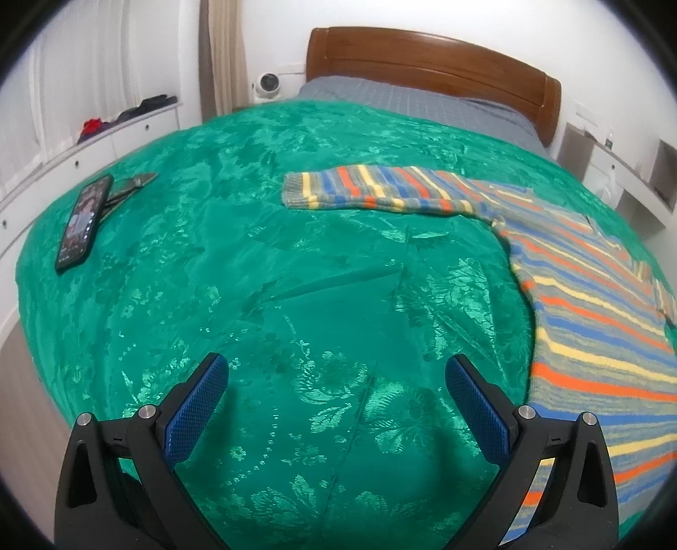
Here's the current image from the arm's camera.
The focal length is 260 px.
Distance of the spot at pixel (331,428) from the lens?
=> Approximately 9.9 cm
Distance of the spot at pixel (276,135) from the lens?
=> Approximately 40.9 cm
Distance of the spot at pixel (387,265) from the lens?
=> Approximately 16.9 cm
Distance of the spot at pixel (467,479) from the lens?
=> Approximately 7.9 cm
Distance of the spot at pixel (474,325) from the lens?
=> Approximately 13.5 cm
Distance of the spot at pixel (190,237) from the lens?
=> Approximately 18.3 cm
